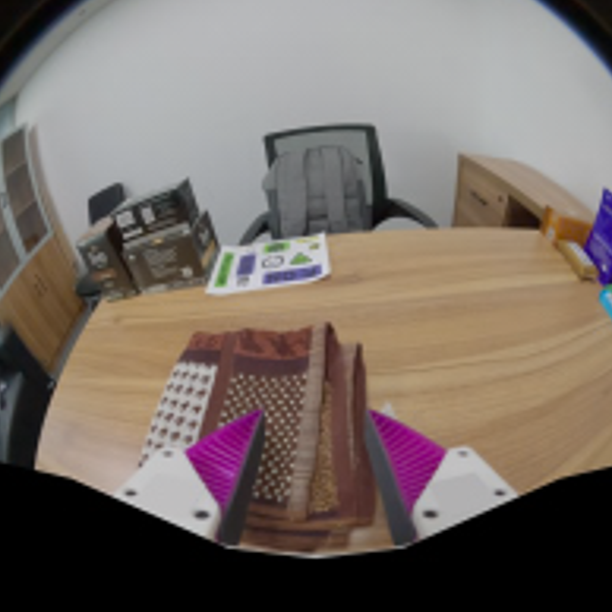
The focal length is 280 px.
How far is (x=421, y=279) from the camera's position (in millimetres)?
376

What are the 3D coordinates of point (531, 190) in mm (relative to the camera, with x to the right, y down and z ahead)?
(770, -401, 636)

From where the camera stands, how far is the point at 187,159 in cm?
131.4

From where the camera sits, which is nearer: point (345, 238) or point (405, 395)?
point (405, 395)

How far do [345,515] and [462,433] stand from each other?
5.26 inches

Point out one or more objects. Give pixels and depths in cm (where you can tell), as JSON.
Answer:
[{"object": "grey office chair", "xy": [373, 162], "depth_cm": 87.9}, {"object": "brown patterned cloth towel", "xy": [279, 421], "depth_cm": 20.9}, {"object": "cardboard box", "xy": [153, 241], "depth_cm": 37.6}, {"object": "plain white wall", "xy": [247, 67]}, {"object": "flat green-and-white printed sheet", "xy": [272, 263], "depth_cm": 45.1}, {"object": "low wooden cabinet", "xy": [525, 190], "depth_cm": 63.1}]

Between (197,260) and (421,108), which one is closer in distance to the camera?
(197,260)

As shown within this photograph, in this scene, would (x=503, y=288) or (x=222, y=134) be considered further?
(x=222, y=134)

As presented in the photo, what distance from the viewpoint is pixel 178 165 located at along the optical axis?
52.43 inches

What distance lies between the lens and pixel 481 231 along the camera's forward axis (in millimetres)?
458

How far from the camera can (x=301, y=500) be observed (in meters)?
0.16

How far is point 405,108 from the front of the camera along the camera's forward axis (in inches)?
45.31

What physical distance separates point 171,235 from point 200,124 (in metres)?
1.26

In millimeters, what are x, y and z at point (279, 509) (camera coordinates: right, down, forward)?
(-21, 146, 158)

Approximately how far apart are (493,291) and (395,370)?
0.21 metres

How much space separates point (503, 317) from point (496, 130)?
1.58 metres

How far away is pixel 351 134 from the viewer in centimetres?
85.8

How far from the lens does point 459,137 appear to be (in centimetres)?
122.0
